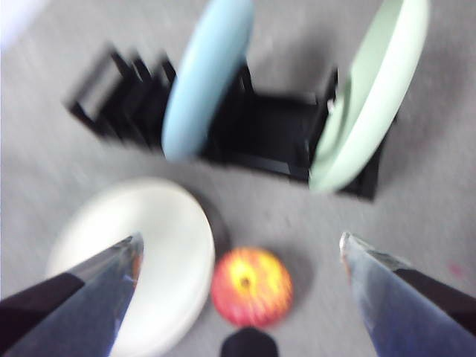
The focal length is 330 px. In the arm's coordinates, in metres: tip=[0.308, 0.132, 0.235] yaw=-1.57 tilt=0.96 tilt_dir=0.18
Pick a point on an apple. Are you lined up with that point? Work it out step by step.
Apple: at (250, 287)
Where the gripper would land if lowered straight down: (299, 328)
Offset right in the image ≈ -0.033 m
Offset up in the image ≈ 0.024 m
Image right, in the arm's axes = (cos(yaw), sin(yaw)) = (cos(-1.57), sin(-1.57)) = (0.001, -1.000)
Image up, in the arm's axes = (-sin(yaw), cos(yaw)) = (1.000, 0.001)
Move = offset right × image right + offset up × image up = -0.033 × (0.001, -1.000) + 0.024 × (1.000, 0.001) = (0.024, 0.033) m
Target = tip + move = (0.308, 0.132) + (0.024, 0.033) = (0.332, 0.165) m
Length of the move = √(0.024² + 0.033²) = 0.041 m
Lined up (within 0.02 m)? 0.041 ≥ 0.02, so no
